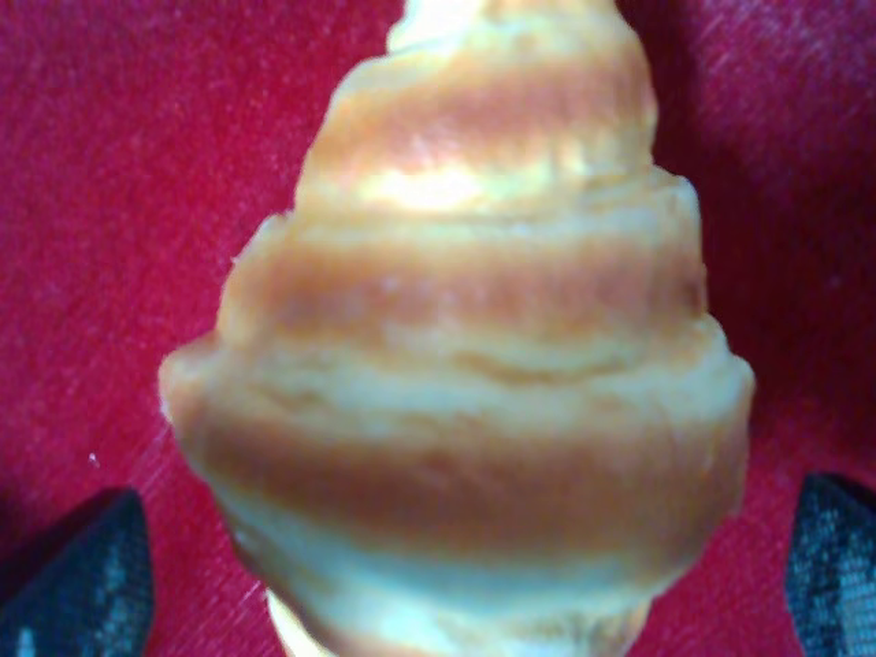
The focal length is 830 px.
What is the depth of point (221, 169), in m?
0.136
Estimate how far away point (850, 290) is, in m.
0.138
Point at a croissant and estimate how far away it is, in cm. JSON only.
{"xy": [466, 356], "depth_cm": 9.7}
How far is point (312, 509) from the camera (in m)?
0.099
